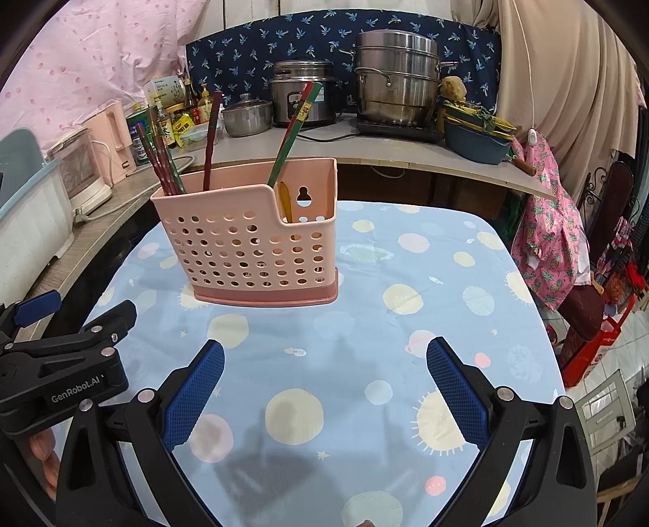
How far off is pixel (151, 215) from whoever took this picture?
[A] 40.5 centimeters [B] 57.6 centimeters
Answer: B
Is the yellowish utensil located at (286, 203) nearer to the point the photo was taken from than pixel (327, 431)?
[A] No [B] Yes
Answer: A
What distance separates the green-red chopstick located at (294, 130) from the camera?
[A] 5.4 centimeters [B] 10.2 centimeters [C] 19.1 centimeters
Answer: C
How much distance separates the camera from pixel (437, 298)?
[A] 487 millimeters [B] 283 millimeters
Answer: B
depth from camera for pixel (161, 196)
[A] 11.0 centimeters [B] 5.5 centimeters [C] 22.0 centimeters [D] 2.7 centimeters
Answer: C
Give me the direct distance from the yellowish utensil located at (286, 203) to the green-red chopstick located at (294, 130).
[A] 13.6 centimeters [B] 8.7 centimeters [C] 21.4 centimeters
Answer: B
